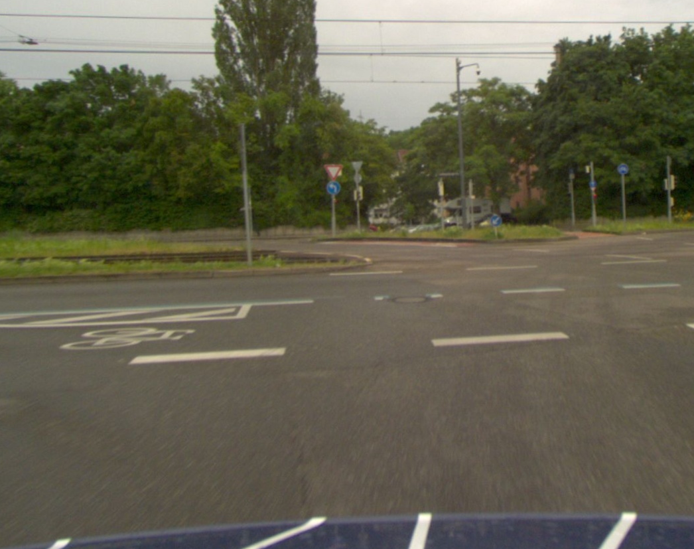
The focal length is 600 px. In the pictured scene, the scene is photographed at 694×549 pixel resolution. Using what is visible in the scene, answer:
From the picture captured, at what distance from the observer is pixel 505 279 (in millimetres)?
12241

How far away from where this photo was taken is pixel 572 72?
38974 mm

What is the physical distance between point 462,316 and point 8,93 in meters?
37.1

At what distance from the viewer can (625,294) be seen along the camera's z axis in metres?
9.81

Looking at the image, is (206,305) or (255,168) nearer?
(206,305)

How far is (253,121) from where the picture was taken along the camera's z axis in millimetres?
36793

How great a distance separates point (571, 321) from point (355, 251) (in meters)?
13.0

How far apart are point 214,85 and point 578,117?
23.2 m

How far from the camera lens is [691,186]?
37893 mm

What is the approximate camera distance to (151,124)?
36.0 metres

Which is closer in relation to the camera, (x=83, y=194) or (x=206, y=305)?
(x=206, y=305)

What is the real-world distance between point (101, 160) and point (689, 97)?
35.9m

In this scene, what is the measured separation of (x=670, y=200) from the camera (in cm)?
3818

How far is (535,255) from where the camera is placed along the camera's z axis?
17.4 meters

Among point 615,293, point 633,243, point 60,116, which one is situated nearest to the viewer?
point 615,293

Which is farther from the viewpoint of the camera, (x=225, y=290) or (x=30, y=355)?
(x=225, y=290)

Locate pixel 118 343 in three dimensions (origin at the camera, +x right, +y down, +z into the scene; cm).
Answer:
(-265, 78, 778)

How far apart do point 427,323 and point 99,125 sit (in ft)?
107

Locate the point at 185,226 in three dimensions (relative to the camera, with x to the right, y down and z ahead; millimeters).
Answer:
(-9268, -3004, 37353)

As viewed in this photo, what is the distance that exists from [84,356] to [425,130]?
133 ft

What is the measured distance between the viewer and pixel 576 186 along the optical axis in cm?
3903

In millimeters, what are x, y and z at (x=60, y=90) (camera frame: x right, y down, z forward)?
(-15902, -10509, 35749)

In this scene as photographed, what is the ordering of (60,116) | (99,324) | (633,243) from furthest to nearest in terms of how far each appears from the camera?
(60,116), (633,243), (99,324)
